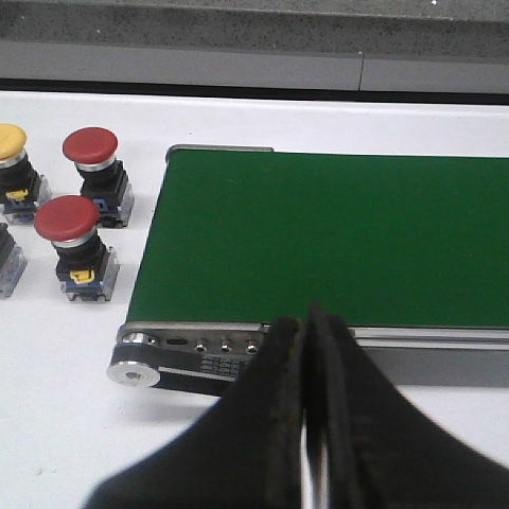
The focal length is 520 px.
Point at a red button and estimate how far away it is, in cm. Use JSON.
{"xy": [90, 145], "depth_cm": 37.6}
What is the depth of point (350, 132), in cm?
52.1
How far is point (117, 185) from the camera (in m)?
0.403
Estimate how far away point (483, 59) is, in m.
0.523
